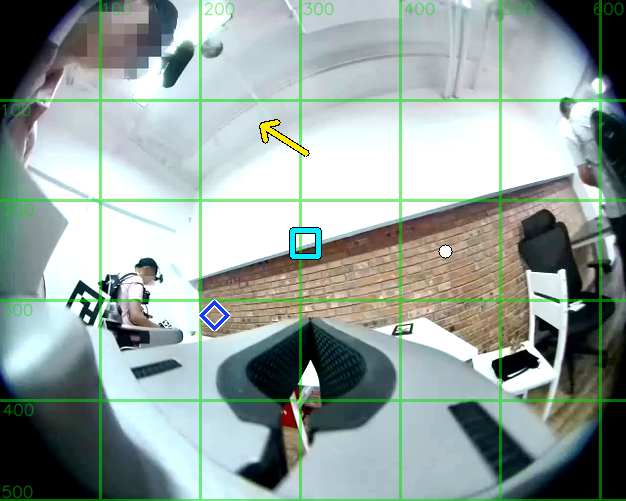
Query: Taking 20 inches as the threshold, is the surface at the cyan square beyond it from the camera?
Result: yes
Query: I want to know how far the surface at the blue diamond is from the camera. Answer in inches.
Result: Approximately 56.4 inches.
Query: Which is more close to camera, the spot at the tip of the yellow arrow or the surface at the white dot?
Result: The surface at the white dot is nearer.
